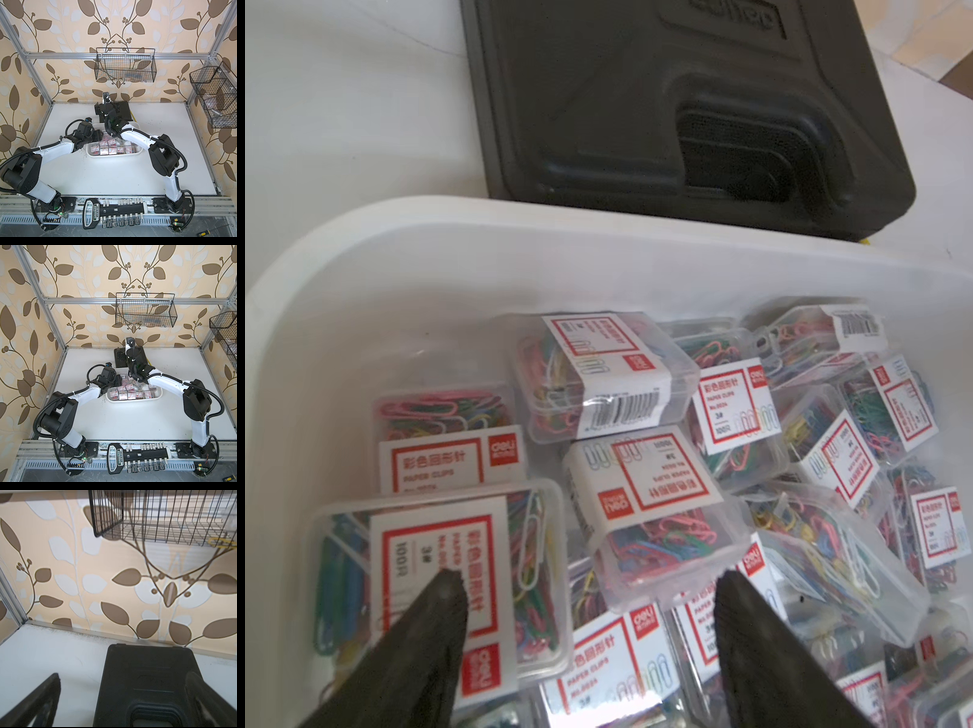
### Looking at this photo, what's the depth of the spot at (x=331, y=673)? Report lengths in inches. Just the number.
3.8

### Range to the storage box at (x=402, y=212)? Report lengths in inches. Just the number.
4.2

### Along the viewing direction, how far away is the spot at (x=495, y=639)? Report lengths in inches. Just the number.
4.2

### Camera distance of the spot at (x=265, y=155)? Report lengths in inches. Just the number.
6.2

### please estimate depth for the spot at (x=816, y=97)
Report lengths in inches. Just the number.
8.1

